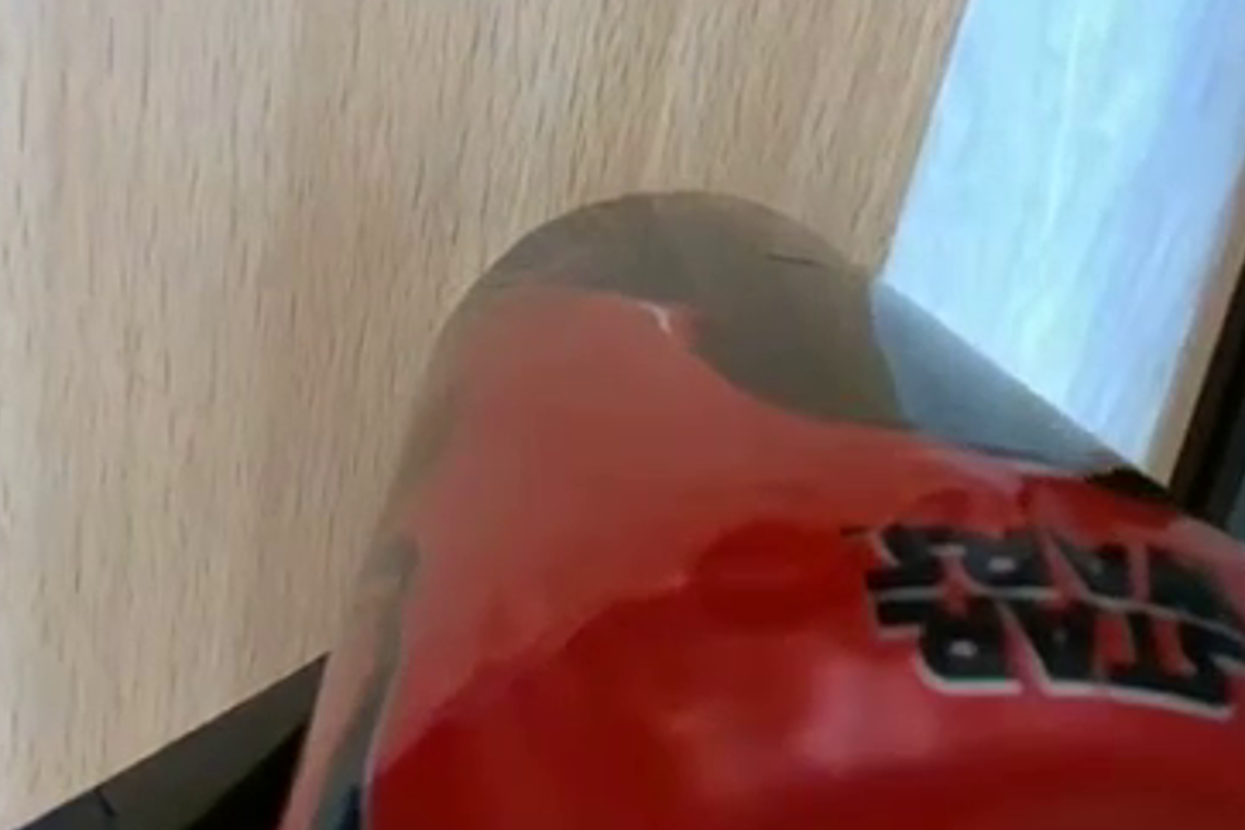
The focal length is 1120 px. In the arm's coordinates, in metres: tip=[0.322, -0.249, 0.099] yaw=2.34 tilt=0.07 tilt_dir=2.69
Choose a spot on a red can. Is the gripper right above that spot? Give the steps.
Red can: pixel (859, 732)
Going straight down, the gripper lands at: (666, 540)
Error right in the picture ≈ -0.003 m
Error up in the picture ≈ 0.028 m (as if seen from straight overhead; perspective puts the point's pixel below the landing spot)
Picture right, in the arm's axes = (cos(yaw), sin(yaw)) = (cos(2.34), sin(2.34)) = (-0.696, 0.718)
Picture up, in the arm's axes = (-sin(yaw), cos(yaw)) = (-0.718, -0.696)
Move = error right × picture right + error up × picture up = -0.003 × (-0.696, 0.718) + 0.028 × (-0.718, -0.696) = (-0.018, -0.022) m
Goal = tip + move = (0.322, -0.249) + (-0.018, -0.022) = (0.304, -0.271) m
Length of the move = √((-0.018)² + (-0.022)²) = 0.028 m
Lined up (within 0.02 m)? 0.028 ≥ 0.02, so no
